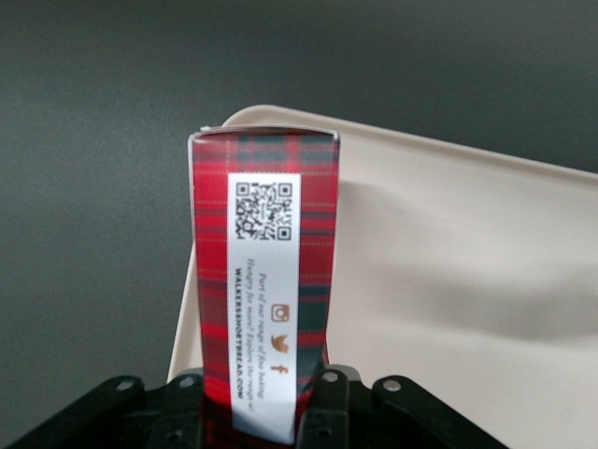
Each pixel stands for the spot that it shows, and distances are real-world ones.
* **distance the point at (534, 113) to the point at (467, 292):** 5.1 inches.
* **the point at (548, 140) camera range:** 9.6 inches.
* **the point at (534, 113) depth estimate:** 9.6 inches.
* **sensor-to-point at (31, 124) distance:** 9.8 inches.
